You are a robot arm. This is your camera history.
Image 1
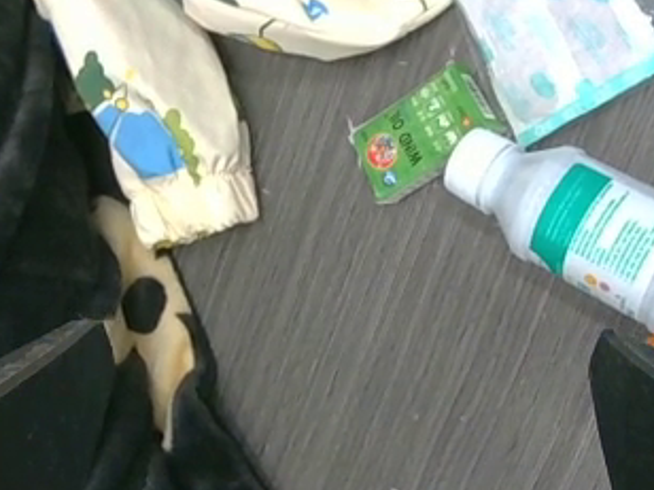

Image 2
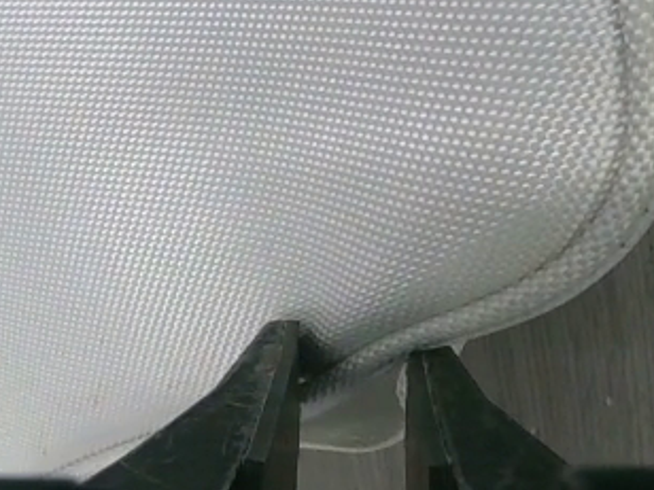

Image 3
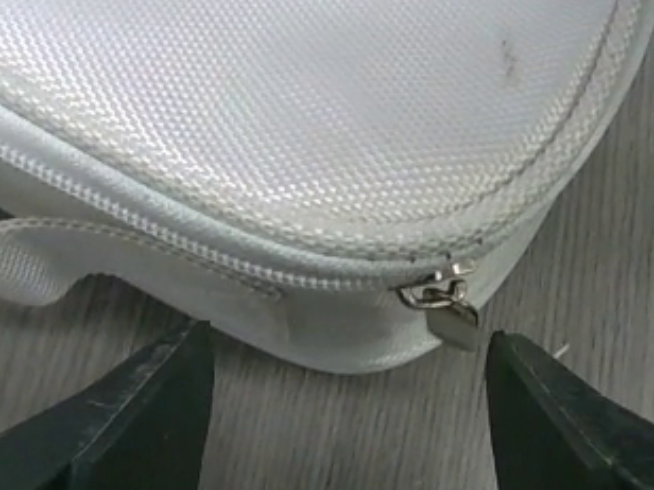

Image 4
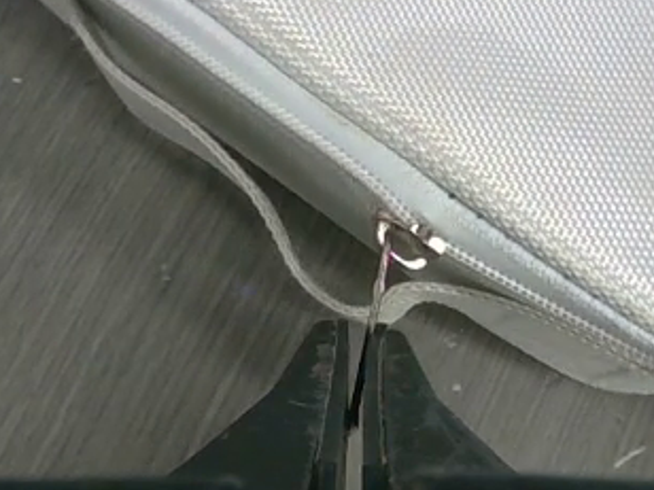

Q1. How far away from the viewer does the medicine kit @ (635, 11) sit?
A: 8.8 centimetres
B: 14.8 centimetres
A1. B

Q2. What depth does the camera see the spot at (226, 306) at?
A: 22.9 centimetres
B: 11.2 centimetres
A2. A

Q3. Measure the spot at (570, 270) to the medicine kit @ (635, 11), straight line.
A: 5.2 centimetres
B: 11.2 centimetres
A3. A

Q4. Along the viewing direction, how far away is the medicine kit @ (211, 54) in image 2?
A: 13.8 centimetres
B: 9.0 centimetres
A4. A

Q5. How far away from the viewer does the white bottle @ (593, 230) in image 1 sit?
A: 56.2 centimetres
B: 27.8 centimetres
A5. B

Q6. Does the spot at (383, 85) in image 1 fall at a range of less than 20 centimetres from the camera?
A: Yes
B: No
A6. B

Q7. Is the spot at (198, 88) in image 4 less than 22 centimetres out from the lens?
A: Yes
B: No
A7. A

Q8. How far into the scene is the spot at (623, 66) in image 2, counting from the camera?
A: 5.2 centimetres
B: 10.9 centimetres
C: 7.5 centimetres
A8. B

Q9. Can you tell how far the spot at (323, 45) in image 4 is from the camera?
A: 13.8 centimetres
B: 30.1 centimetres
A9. A

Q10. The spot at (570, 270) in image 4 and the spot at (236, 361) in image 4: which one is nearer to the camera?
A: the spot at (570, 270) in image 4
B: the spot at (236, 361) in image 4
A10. A

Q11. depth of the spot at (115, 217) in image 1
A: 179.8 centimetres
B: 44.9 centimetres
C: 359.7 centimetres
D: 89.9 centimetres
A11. B

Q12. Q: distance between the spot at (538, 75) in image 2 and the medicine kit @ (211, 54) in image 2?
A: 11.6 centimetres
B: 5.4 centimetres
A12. B

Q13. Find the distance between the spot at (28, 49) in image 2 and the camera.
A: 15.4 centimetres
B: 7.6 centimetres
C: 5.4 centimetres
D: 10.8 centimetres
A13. A

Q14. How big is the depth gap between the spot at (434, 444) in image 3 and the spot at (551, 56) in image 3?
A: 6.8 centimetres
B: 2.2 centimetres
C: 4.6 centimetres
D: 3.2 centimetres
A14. A

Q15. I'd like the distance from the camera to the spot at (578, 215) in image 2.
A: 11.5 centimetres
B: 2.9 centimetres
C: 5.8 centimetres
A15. A

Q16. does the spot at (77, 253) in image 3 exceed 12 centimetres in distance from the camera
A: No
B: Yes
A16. B

